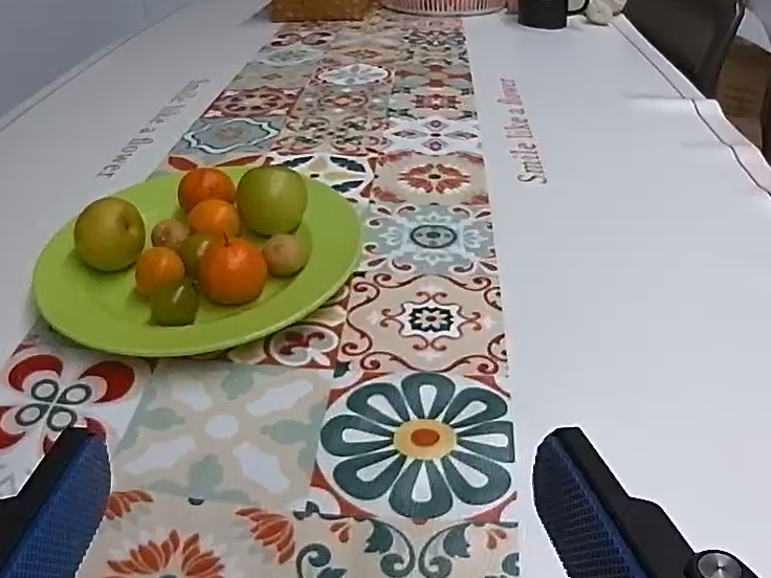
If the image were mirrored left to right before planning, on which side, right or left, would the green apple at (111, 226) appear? right
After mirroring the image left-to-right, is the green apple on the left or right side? right
